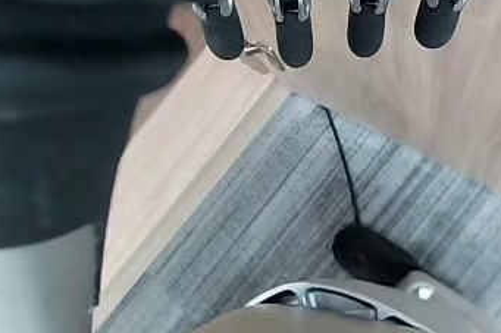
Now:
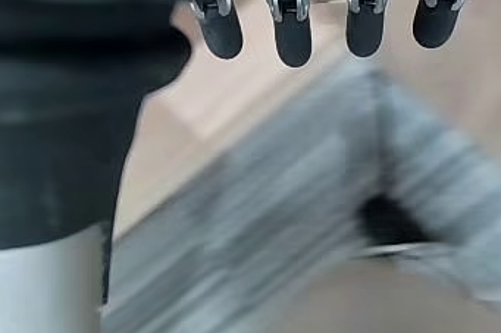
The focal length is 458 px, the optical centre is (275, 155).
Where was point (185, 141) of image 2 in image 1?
[152, 212]
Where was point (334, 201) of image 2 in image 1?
[310, 238]
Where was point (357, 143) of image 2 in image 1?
[319, 176]
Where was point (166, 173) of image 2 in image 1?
[139, 248]
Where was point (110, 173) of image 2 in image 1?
on the gripper
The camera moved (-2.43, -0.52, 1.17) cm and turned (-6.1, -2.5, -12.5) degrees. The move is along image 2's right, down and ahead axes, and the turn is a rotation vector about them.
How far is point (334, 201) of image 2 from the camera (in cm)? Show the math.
Match in image 1: (310, 238)
Lens distortion: small
Without the rotation = (310, 238) rotated by (6.1, 2.5, 12.5) degrees = (316, 197)
Parallax in x = 316 - 334 = -18 px
Pixels from centre = 316 - 275 = 41 px
Depth = (focal length * move right - pixels from centre * move ahead) / parallax = (458 * (-2.43) - 41 * 1.17) / (-18) = (-1112.94 - 47.97) / (-18) = -1160.91 / (-18) = 64.5 cm
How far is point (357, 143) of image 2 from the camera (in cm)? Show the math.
Match in image 1: (319, 176)
Lens distortion: small
Without the rotation = (319, 176) rotated by (6.1, 2.5, 12.5) degrees = (339, 139)
Parallax in x = 339 - 357 = -18 px
Pixels from centre = 339 - 275 = 64 px
Depth = (focal length * move right - pixels from centre * move ahead) / parallax = (458 * (-2.43) - 64 * 1.17) / (-18) = (-1112.94 - 74.88) / (-18) = -1187.82 / (-18) = 66.0 cm
